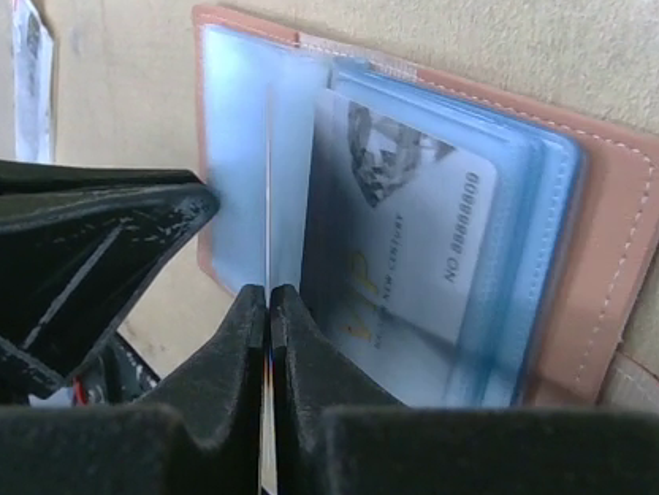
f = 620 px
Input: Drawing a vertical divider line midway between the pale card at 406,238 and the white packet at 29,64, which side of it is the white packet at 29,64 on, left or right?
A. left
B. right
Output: A
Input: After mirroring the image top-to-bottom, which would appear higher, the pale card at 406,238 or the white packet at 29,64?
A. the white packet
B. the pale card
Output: B
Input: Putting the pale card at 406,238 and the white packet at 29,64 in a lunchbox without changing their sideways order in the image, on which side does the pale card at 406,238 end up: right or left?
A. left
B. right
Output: B
